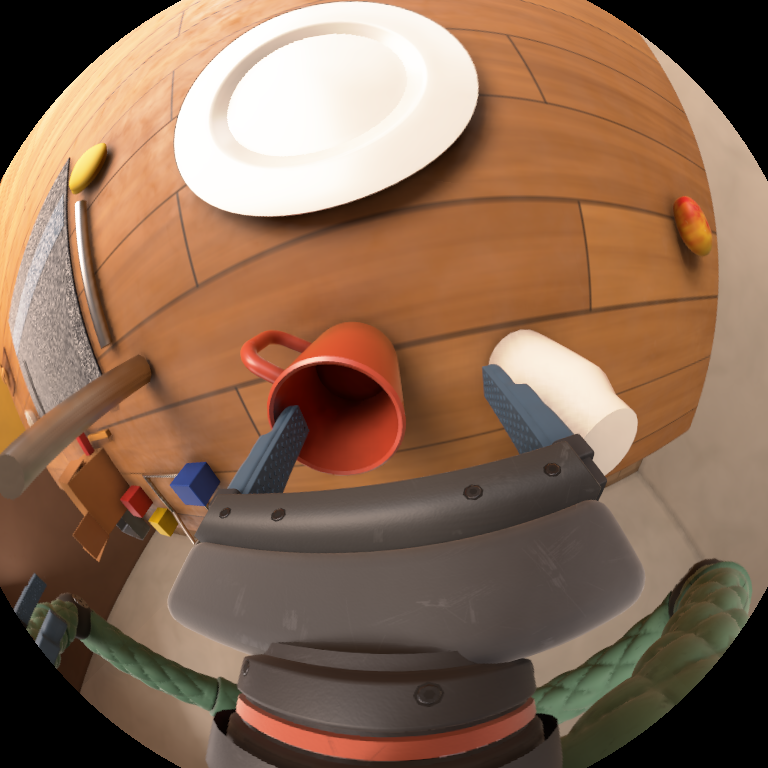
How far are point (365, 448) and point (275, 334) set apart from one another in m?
0.106

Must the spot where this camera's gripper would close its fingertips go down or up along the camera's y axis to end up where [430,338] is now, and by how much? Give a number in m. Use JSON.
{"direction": "up", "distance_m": 0.048}

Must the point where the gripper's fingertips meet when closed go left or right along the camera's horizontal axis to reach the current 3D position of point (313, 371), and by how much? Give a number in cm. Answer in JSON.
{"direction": "left", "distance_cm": 6.4}

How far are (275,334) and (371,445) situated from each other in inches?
4.20

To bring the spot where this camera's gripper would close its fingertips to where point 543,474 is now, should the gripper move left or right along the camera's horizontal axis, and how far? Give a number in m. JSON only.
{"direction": "right", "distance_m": 0.034}

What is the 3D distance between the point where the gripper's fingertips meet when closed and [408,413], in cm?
10.0

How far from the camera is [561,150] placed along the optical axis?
0.130 m

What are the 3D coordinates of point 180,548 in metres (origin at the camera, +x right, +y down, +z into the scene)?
(-2.130, 1.722, 1.759)

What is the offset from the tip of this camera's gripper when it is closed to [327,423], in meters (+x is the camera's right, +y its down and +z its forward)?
(-0.047, 0.021, 0.045)

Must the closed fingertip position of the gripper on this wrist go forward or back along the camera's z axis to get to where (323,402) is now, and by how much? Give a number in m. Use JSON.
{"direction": "forward", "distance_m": 0.063}

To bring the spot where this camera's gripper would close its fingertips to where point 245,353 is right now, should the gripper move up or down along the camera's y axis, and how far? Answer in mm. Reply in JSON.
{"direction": "up", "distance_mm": 28}

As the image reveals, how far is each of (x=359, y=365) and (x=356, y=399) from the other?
114mm

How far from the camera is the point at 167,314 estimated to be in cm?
20.6

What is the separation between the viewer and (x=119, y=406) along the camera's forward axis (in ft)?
0.863

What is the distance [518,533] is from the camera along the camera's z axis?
4.1 centimetres

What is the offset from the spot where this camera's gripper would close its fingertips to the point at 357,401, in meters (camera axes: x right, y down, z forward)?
(-0.028, 0.006, 0.083)

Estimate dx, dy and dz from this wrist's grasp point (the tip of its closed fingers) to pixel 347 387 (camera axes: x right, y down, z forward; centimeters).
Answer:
(-3.6, -0.7, 7.9)

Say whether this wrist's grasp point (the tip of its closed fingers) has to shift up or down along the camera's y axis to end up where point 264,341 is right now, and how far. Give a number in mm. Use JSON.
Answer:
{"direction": "up", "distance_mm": 39}

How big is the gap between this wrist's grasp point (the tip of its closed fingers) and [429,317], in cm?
9.3

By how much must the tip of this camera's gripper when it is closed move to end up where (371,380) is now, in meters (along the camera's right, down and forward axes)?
(-0.015, -0.013, 0.076)
